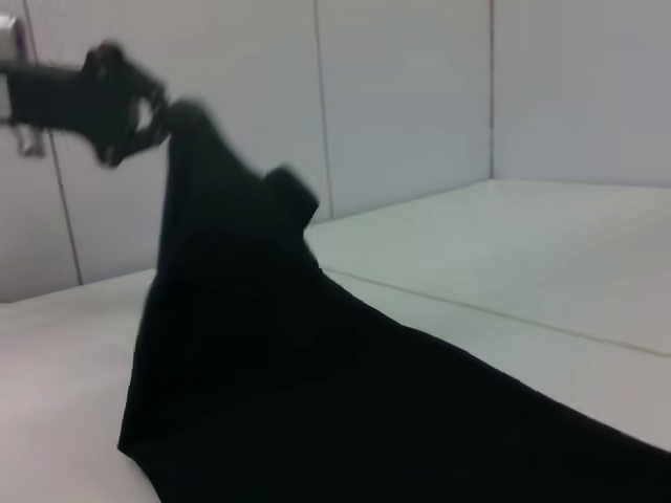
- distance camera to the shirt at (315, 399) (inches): 16.8
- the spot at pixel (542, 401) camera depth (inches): 15.5
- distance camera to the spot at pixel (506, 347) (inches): 19.1
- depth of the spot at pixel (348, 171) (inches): 40.3
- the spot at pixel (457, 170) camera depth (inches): 46.4
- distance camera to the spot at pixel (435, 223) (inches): 36.8
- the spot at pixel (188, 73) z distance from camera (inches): 32.8
